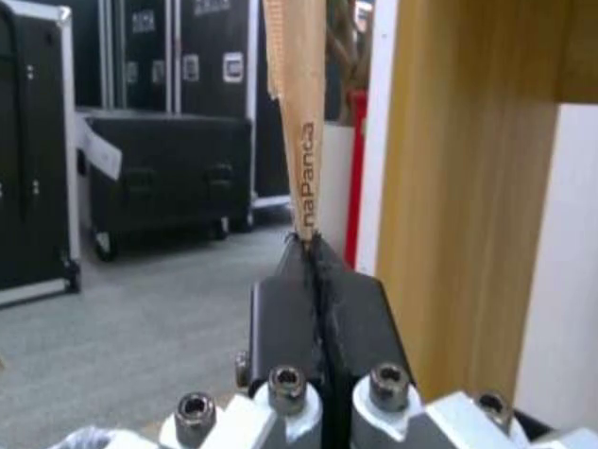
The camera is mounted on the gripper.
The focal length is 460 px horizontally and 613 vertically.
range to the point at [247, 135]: 91.4 inches.
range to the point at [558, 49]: 26.5 inches.
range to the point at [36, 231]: 60.0 inches.
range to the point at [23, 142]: 57.8 inches.
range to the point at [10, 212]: 57.6 inches.
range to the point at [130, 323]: 55.1 inches.
